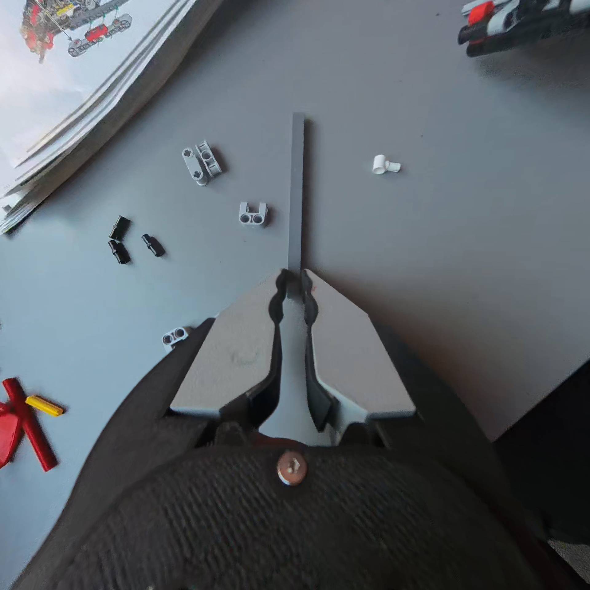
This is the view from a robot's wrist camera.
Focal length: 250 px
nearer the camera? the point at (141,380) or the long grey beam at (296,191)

point at (141,380)

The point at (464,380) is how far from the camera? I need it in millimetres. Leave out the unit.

144

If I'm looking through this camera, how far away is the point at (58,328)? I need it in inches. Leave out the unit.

6.4

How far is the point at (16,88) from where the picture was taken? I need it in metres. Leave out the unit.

0.168

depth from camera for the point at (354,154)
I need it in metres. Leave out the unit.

0.159

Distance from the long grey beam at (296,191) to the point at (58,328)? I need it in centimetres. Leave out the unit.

17.8

